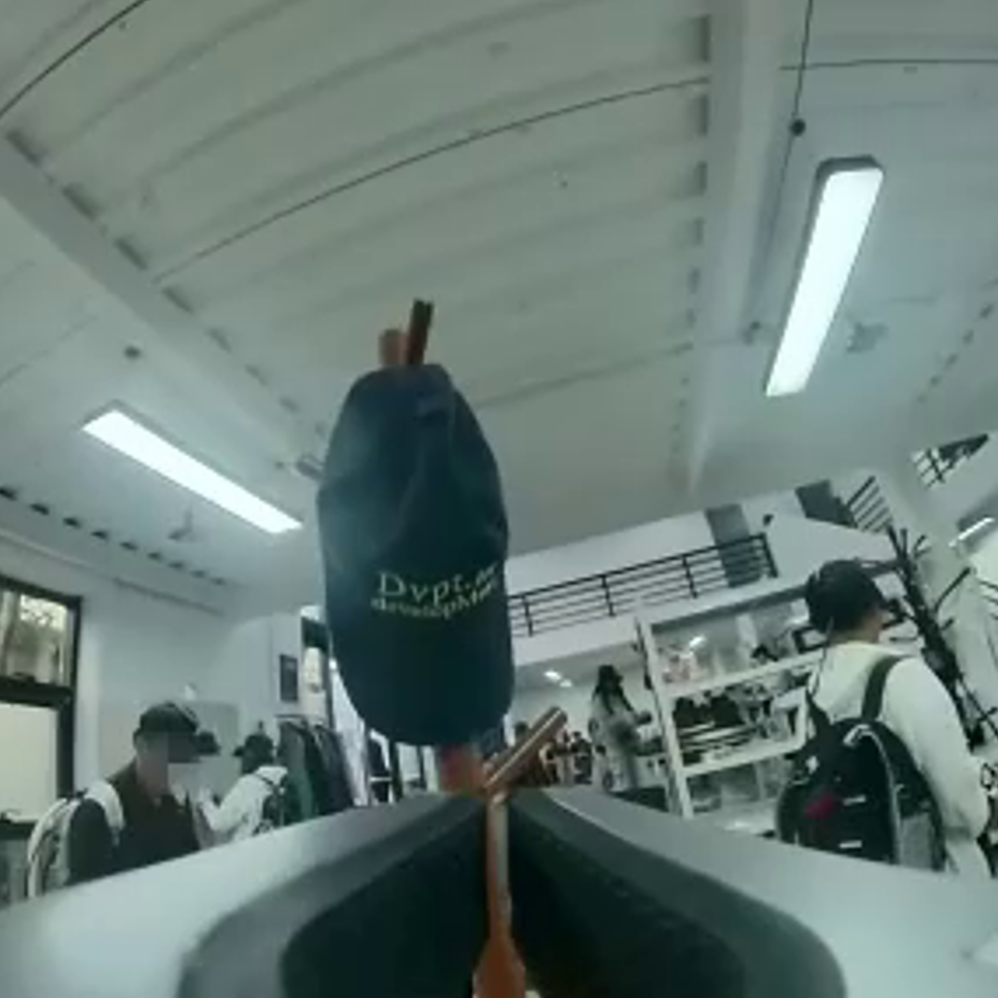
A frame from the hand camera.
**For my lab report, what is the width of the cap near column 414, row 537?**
10.8cm

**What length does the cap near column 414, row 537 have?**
24.2cm

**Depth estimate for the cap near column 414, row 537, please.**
28.9cm

